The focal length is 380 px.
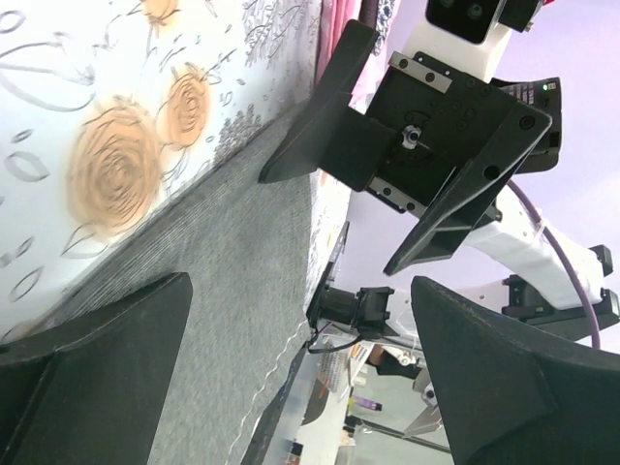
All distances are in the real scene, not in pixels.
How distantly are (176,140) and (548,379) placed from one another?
0.129 metres

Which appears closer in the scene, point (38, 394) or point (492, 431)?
point (38, 394)

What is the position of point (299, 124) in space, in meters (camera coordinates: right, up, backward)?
(-0.002, 0.068, -0.232)

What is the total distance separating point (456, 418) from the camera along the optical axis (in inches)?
4.16

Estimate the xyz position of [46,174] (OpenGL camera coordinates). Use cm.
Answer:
(-6.0, 1.4, -8.9)

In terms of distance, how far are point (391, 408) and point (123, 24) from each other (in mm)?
3356

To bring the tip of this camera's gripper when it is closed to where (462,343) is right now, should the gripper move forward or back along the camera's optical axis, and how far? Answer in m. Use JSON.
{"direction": "back", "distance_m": 0.048}

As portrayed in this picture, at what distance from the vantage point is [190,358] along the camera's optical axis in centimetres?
18.2

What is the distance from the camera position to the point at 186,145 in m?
0.145

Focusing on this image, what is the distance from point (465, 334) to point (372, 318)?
0.568 metres

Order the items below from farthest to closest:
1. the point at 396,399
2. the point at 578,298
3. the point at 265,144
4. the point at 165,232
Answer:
the point at 396,399
the point at 578,298
the point at 265,144
the point at 165,232

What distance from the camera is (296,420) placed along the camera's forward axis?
2.922 ft

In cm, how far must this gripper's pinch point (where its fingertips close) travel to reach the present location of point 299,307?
23.2

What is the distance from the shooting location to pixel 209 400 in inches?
8.76

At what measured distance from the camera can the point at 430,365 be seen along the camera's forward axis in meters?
0.127

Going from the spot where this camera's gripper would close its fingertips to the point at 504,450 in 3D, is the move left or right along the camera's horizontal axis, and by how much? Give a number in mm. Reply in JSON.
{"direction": "right", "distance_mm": 45}

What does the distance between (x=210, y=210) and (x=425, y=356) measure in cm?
10.4

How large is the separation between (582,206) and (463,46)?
2.350 feet

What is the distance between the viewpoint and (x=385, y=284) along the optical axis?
0.996 meters

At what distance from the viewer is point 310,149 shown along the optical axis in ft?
0.835

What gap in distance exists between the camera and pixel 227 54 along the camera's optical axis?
159mm

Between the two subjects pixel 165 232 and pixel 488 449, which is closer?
pixel 488 449

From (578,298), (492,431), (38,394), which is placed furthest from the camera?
(578,298)

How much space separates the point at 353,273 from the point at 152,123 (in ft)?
3.009

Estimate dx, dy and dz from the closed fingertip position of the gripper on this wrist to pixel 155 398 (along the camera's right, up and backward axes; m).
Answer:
(-0.045, -0.033, 0.032)

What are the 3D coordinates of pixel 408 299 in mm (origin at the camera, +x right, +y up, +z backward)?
(179, -108, -640)
